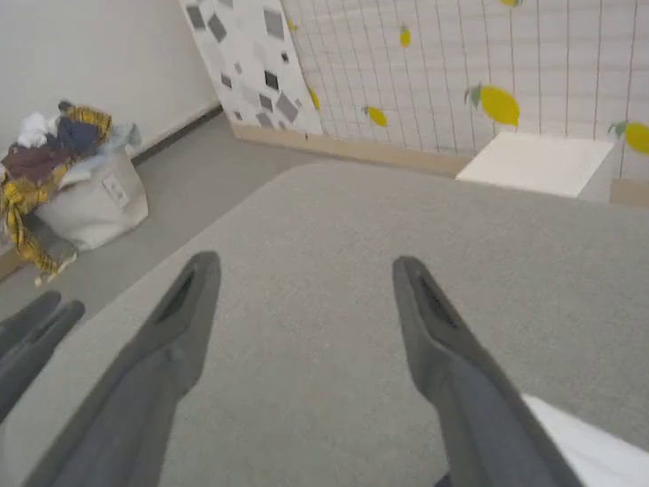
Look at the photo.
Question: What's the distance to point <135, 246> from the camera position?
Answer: Somewhere near 143.4 cm.

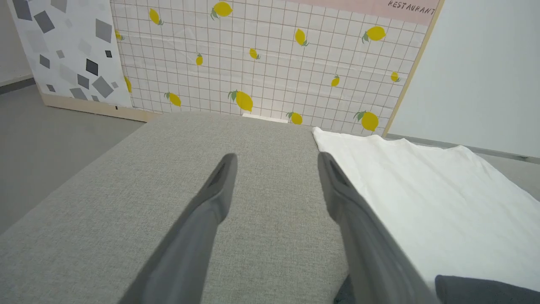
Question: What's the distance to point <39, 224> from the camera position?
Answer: Somewhere near 20.7 cm.

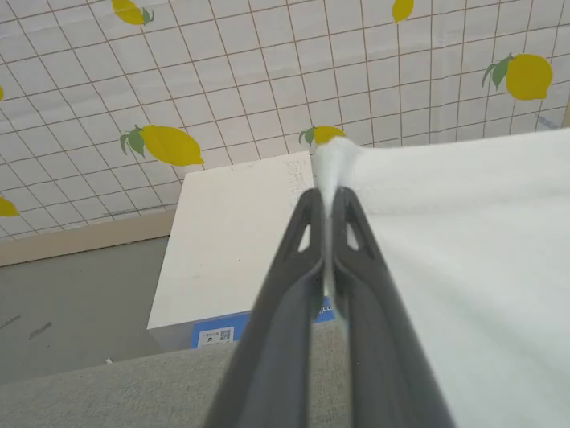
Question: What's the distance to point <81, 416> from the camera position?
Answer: Somewhere near 20.9 cm.

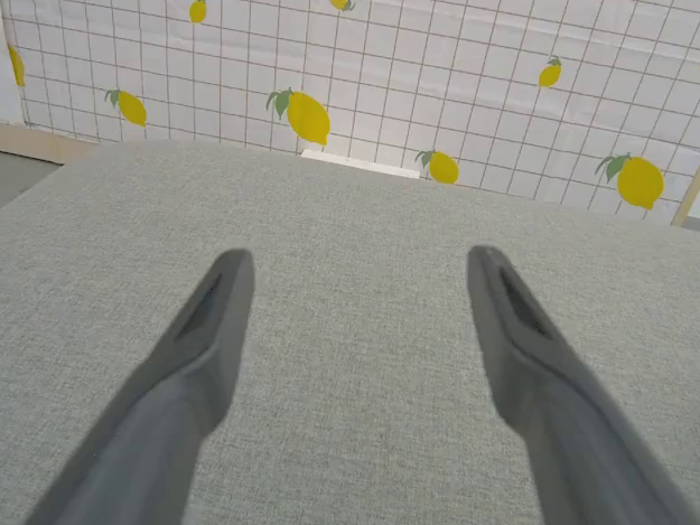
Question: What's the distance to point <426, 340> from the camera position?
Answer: Somewhere near 30.8 cm.

